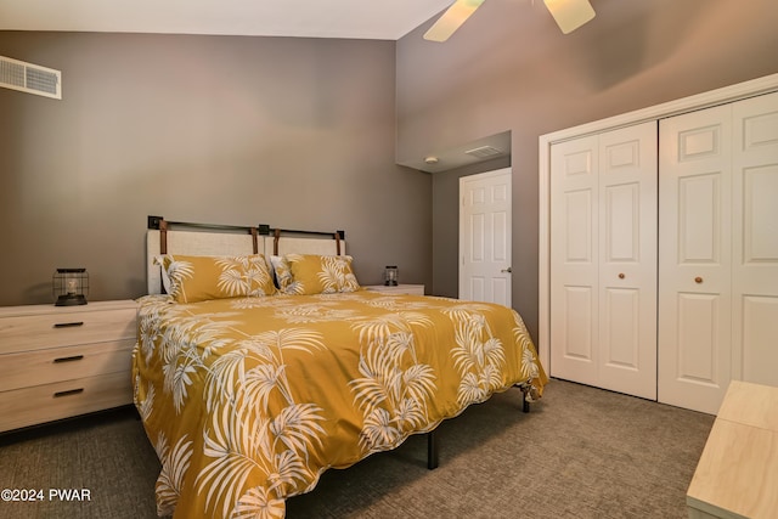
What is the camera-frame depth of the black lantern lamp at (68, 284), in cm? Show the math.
Edge pixels: (70, 268), (70, 306)
Real size across the view ≈ 26.0 cm
Size in the image = 306 − 268 = 38 px
Focal length ≈ 370 px
Distance from the camera = focal length × real size ÷ size in the image = 370 × 26.0 ÷ 38 = 253.2 cm
